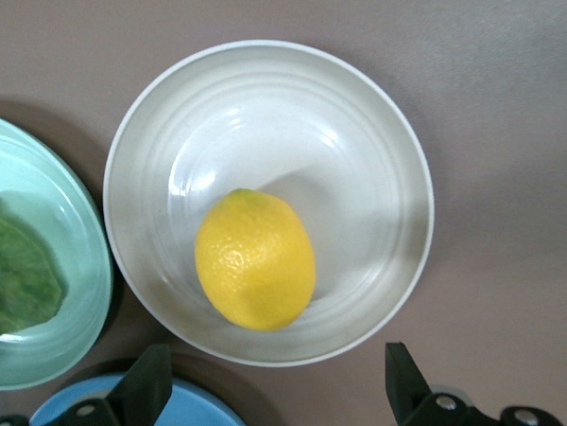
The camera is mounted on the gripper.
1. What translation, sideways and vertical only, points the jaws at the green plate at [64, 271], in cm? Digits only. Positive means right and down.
[-15.7, -0.9]
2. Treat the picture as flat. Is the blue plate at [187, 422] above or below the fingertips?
Below.
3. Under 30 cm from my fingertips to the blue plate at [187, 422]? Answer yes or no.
Yes.
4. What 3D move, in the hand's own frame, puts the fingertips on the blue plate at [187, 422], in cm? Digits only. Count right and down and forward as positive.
[-7.2, 10.2, 9.0]
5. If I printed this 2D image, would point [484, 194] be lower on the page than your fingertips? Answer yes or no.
No.
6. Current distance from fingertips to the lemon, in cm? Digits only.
4.3
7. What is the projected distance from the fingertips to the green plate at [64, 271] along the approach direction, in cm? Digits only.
9.7
